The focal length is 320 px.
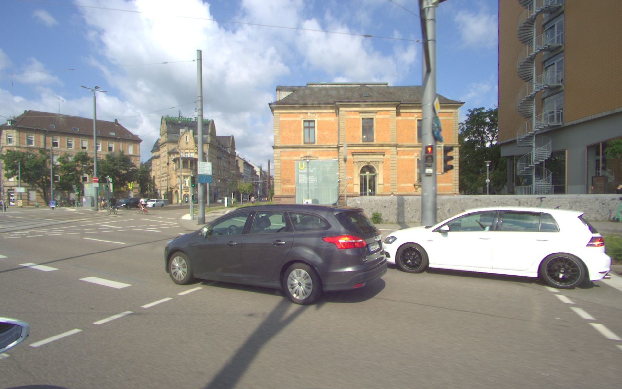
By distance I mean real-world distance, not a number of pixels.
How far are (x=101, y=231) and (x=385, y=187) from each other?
25793 mm

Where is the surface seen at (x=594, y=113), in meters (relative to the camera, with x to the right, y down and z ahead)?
(23.79, -7.00, 26.70)

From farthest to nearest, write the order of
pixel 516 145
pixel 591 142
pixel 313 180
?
pixel 516 145, pixel 591 142, pixel 313 180

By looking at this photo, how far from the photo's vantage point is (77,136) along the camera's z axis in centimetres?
7183

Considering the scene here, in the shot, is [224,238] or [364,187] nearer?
[224,238]

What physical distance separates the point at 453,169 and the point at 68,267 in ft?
114

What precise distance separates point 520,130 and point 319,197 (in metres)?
26.1

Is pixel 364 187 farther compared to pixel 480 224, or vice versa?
pixel 364 187

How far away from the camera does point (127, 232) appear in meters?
15.7

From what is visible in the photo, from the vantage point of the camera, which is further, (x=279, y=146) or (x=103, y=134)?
(x=103, y=134)

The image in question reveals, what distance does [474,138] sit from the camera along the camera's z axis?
203ft

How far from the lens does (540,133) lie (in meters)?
32.7

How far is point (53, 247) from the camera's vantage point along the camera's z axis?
10.7 metres

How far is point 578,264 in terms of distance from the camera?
5.53m

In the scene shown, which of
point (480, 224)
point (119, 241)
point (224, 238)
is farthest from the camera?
point (119, 241)

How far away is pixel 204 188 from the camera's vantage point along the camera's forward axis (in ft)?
132

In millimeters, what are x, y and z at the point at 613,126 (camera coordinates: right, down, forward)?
(24199, -5703, 25506)

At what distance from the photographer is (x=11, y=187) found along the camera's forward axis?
212ft

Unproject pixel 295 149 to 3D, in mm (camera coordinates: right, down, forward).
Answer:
(-1720, -5316, 34416)

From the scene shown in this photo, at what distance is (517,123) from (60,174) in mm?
85208

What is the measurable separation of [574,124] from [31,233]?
39.8 metres

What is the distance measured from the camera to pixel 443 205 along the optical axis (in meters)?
17.0

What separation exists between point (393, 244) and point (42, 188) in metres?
77.1
